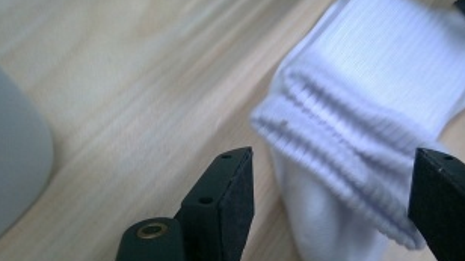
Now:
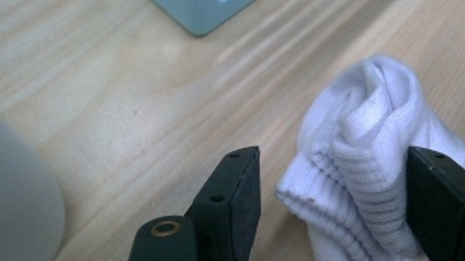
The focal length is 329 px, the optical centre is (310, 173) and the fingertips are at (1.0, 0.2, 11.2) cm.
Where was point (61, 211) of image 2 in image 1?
[49, 148]
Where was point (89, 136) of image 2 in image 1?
[70, 81]
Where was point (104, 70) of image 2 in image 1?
[79, 23]
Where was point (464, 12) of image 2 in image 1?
out of view
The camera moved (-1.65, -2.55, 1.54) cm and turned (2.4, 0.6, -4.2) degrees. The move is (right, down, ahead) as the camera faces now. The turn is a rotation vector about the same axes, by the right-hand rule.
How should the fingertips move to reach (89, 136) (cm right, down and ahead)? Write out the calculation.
Same point in image 1: (70, 81)
Lens distortion: small
Without the rotation = (70, 81) rotated by (-2.4, -0.6, 4.2) degrees = (74, 78)
Shift in y = 78 - 136 = -58 px
Pixels from centre = 78 - 173 = -95 px
Depth = (focal length * move down - pixels from centre * move ahead) / shift = (329 * (-2.55) - (-95) * 1.54) / (-58) = (-838.95 - (-146.3)) / (-58) = -692.65 / (-58) = 11.9 cm
Right of the camera = (x - centre x) * depth / focal length = (89 - 310) * 11.9 / 329 = -8.0 cm
Down from the camera = (y - centre y) * depth / focal length = (136 - 173) * 11.9 / 329 = -1.3 cm
Offset = (right, down, depth) - fingertips = (-8.0, -1.3, 11.9) - (1.0, 0.2, 11.2) = (-9.0, -1.5, 0.7) cm
Is that point where the fingertips would close? no
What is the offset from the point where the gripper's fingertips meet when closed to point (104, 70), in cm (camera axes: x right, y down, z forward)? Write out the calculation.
Same point in image 1: (79, 23)
Lens distortion: small
Without the rotation = (79, 23) rotated by (-2.4, -0.6, 4.2) degrees = (89, 22)
Shift in y = 22 - 70 = -48 px
Pixels from centre = 22 - 173 = -151 px
Depth = (focal length * move down - pixels from centre * move ahead) / shift = (329 * (-2.55) - (-151) * 1.54) / (-48) = (-838.95 - (-232.54)) / (-48) = -606.41 / (-48) = 12.6 cm
Right of the camera = (x - centre x) * depth / focal length = (104 - 310) * 12.6 / 329 = -7.9 cm
Down from the camera = (y - centre y) * depth / focal length = (70 - 173) * 12.6 / 329 = -3.9 cm
Offset = (right, down, depth) - fingertips = (-7.9, -3.9, 12.6) - (1.0, 0.2, 11.2) = (-8.9, -4.1, 1.4) cm
Is that point where the fingertips would close? no
